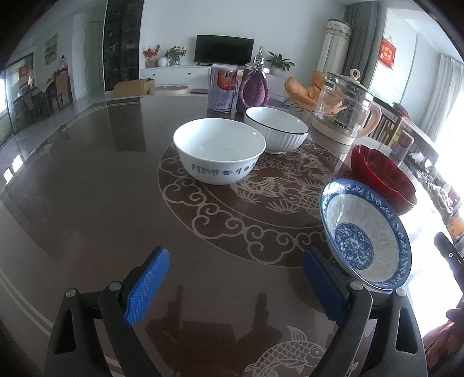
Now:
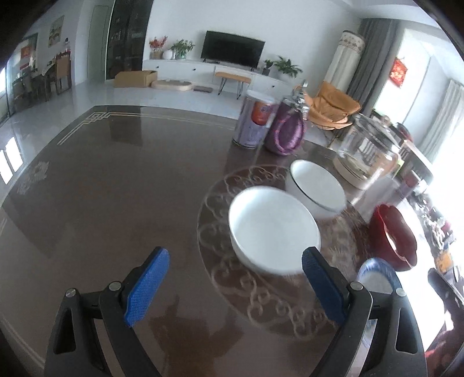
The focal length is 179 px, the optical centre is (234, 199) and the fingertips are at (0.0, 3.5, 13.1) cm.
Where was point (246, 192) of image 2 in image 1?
[192, 122]
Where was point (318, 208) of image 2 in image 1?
[272, 132]
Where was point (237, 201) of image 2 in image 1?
[183, 127]
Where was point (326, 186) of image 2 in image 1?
[288, 123]
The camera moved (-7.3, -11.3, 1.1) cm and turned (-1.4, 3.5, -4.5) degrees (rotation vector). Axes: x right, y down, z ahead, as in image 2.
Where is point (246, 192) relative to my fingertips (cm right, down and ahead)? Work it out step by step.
Same point in image 1: (192, 122)
Lens distortion: too large to triangulate
Estimated depth ~ 21.4 cm
Right of the camera = (x - centre x) * depth / focal length = (246 - 234) * 21.4 / 179 = 1.4 cm
Down from the camera = (y - centre y) * depth / focal length = (192 - 199) * 21.4 / 179 = -0.8 cm
From the fingertips = (right, down, depth) - fingertips = (1.4, -0.8, 21.4) - (0.0, 3.5, 13.1) = (1.4, -4.3, 8.3) cm
Between the fingers? no
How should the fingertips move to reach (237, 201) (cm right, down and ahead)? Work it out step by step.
Same point in image 1: (183, 127)
Lens distortion: too large to triangulate
Estimated depth ~ 20.3 cm
Right of the camera = (x - centre x) * depth / focal length = (237 - 234) * 20.3 / 179 = 0.3 cm
Down from the camera = (y - centre y) * depth / focal length = (201 - 199) * 20.3 / 179 = 0.2 cm
From the fingertips = (right, down, depth) - fingertips = (0.3, 0.2, 20.3) - (0.0, 3.5, 13.1) = (0.3, -3.3, 7.2) cm
Between the fingers? no
